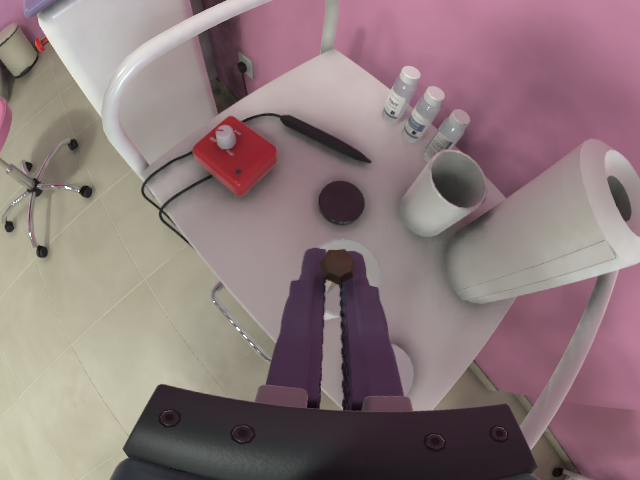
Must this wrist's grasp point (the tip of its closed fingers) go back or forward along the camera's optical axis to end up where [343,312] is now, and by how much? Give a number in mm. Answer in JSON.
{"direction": "back", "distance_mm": 50}

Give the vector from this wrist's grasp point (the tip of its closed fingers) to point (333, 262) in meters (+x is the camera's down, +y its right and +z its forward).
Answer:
(-0.005, -0.002, -0.056)

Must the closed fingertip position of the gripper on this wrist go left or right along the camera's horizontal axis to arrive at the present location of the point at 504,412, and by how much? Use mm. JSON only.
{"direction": "right", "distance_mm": 35}

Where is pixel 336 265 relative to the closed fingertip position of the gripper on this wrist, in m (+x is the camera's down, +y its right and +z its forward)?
(-0.004, -0.001, -0.056)

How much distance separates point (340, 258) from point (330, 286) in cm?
5.7

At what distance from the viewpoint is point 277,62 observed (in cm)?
79.6

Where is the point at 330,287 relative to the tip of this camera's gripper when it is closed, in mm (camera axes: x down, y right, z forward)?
(15, -1, 10)

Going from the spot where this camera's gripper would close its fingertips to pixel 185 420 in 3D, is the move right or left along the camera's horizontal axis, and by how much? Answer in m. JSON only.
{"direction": "left", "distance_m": 0.033}

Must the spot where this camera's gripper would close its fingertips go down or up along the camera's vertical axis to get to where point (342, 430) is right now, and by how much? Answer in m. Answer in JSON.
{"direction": "down", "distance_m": 0.024}

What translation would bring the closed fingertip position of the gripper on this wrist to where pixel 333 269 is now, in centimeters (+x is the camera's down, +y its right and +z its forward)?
(-0.2, -0.2, -5.6)

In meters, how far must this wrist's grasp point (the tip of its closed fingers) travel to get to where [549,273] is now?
0.188

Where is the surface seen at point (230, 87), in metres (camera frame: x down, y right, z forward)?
(-0.669, -0.392, 1.219)

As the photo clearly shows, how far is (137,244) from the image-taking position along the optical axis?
108.1cm

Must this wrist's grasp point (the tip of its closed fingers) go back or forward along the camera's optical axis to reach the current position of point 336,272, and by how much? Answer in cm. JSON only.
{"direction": "back", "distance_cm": 5.5}

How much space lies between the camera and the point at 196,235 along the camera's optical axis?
34.9 centimetres

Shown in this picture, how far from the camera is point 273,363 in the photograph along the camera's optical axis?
8.2 cm

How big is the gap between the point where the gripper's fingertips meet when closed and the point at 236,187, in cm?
20.7

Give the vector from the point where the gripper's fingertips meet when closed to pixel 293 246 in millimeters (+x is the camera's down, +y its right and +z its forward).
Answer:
(-5, -37, 189)
